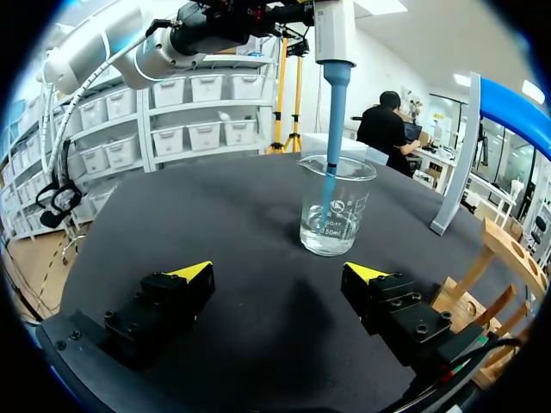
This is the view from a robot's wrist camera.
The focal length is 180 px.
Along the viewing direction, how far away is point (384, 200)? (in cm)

I'd say 27.2 centimetres.

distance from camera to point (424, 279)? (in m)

It's about 0.126 metres away.

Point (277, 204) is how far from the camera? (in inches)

9.7 inches.

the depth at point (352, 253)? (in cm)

Estimated at 16.8 centimetres.

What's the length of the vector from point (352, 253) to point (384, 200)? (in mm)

I'd say 158 millimetres.

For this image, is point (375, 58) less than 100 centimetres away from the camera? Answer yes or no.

no

